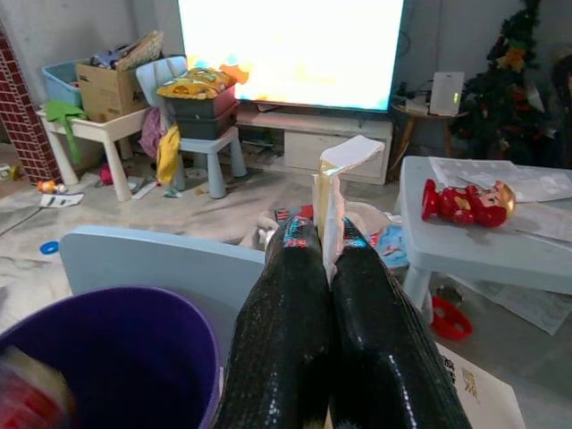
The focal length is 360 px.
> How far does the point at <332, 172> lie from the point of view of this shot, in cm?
around 8.5 centimetres
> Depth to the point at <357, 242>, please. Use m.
around 0.074 metres
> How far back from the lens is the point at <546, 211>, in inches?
around 34.0 inches
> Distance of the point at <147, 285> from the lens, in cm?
around 47.4 centimetres
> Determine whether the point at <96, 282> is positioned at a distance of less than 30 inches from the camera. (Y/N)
Y
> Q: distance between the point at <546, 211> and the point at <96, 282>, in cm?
around 97.2 centimetres
